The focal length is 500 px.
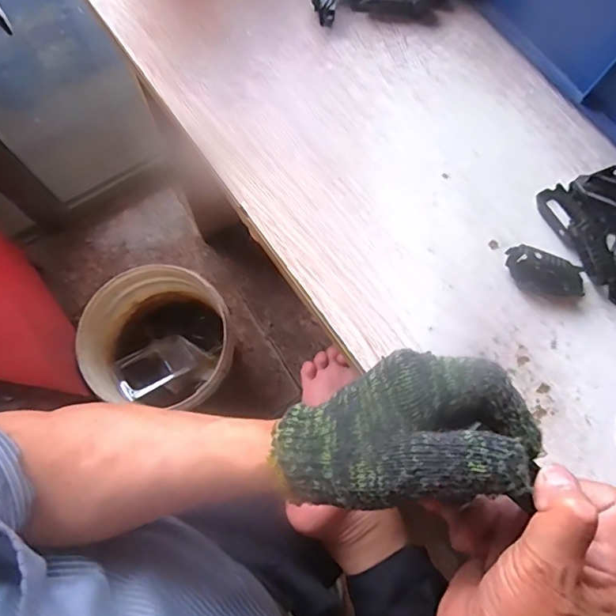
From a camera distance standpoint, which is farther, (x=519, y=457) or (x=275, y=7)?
(x=275, y=7)

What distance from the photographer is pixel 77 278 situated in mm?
1136

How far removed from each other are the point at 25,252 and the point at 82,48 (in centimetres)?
46.8

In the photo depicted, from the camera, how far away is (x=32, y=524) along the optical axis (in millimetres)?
328

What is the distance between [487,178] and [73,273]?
3.302 feet

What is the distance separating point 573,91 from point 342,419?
1.060 feet

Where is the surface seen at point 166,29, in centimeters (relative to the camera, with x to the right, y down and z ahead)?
(-11.9, -23.4, 41.1)

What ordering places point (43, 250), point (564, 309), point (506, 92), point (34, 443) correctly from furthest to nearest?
point (43, 250) → point (506, 92) → point (564, 309) → point (34, 443)

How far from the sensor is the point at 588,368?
36.3 cm

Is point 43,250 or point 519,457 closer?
point 519,457

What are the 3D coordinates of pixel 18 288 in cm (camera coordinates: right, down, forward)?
(-59.3, -4.1, 101.7)

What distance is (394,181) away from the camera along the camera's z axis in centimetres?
39.0

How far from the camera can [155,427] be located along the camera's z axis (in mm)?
334

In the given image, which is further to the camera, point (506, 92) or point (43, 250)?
point (43, 250)

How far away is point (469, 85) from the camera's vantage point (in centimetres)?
41.1

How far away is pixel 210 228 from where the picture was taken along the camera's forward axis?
116.1cm

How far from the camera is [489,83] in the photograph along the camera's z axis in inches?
16.20

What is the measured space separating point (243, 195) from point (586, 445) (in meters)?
0.298

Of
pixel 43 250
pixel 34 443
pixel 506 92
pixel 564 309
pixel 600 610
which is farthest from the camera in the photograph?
pixel 43 250

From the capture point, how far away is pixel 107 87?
114.9cm

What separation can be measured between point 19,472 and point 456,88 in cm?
42.9

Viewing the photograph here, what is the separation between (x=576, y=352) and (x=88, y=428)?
340 mm

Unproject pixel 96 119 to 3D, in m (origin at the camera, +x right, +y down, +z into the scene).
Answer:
(-0.527, -0.472, 1.225)
